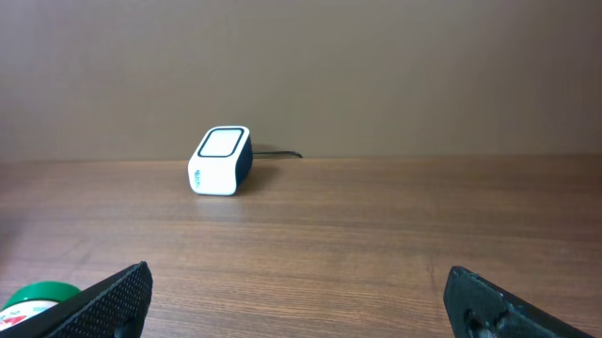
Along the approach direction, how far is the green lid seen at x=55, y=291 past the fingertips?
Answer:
12.8 centimetres
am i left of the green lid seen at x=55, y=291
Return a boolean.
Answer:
False
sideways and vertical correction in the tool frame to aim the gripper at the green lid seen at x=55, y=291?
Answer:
Left by 22.0 centimetres, then down by 14.3 centimetres
